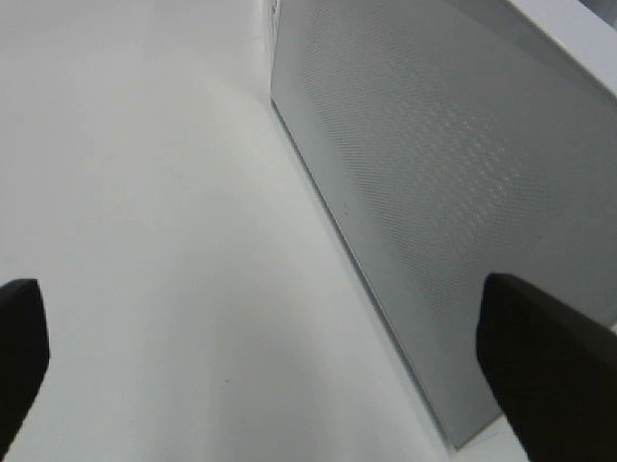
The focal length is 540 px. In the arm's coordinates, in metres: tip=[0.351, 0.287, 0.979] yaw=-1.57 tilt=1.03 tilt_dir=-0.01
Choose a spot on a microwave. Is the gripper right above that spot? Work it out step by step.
Microwave: at (443, 190)
Going straight down, the gripper lands: below the picture
Error right in the picture ≈ 0.103 m
Error up in the picture ≈ 0.129 m
Picture right, in the arm's axes = (cos(yaw), sin(yaw)) = (cos(-1.57), sin(-1.57)) = (0.001, -1.000)
Picture up, in the arm's axes = (-sin(yaw), cos(yaw)) = (1.000, 0.001)
Move = error right × picture right + error up × picture up = 0.103 × (0.001, -1.000) + 0.129 × (1.000, 0.001) = (0.129, -0.103) m
Goal = tip + move = (0.351, 0.287) + (0.129, -0.103) = (0.480, 0.184) m
Distance to move = √(0.129² + (-0.103)²) = 0.165 m
Lined up (within 0.02 m)? 0.165 ≥ 0.02, so no
